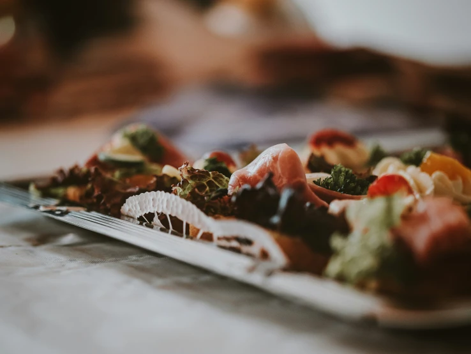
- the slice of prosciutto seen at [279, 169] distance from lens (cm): 36.7
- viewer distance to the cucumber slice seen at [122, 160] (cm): 45.5
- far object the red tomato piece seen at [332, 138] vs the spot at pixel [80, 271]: red tomato piece seen at [332, 138]
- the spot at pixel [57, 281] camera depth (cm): 34.0
